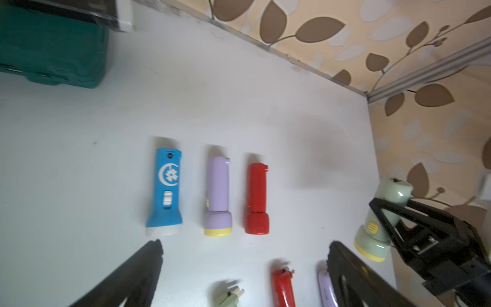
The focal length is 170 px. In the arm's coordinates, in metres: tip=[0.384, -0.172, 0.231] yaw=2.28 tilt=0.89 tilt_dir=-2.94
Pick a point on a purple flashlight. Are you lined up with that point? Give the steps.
Purple flashlight: at (219, 216)
Where the gripper would land if lowered straight down: (181, 223)
Offset right in the image: about 0.057 m
Offset up in the image: about 0.006 m
Image right, in the arm's axes = (cos(yaw), sin(yaw)) = (cos(2.28), sin(2.28)) = (-0.651, 0.759)
Image up, in the arm's axes = (-sin(yaw), cos(yaw)) = (-0.759, -0.651)
Move = offset right * image right + offset up * image up = 0.057 * (-0.651, 0.759) + 0.006 * (-0.759, -0.651) = (-0.042, 0.039) m
Target = tip + move = (0.384, -0.172) + (-0.042, 0.039) = (0.342, -0.133) m
Distance to move = sqrt((-0.042)^2 + 0.039^2) = 0.057 m
Lined up (within 0.02 m)? 0.057 >= 0.02, so no
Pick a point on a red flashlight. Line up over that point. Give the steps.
Red flashlight: at (256, 218)
Where the gripper would land if lowered straight down: (181, 223)
Offset right in the image: about 0.128 m
Offset up in the image: about 0.002 m
Image right, in the arm's axes = (cos(yaw), sin(yaw)) = (cos(2.28), sin(2.28)) = (-0.651, 0.759)
Image up, in the arm's axes = (-sin(yaw), cos(yaw)) = (-0.759, -0.651)
Move = offset right * image right + offset up * image up = 0.128 * (-0.651, 0.759) + 0.002 * (-0.759, -0.651) = (-0.085, 0.096) m
Target = tip + move = (0.384, -0.172) + (-0.085, 0.096) = (0.299, -0.076) m
Distance to move = sqrt((-0.085)^2 + 0.096^2) = 0.128 m
Lined up before moving (within 0.02 m)? 0.128 >= 0.02, so no
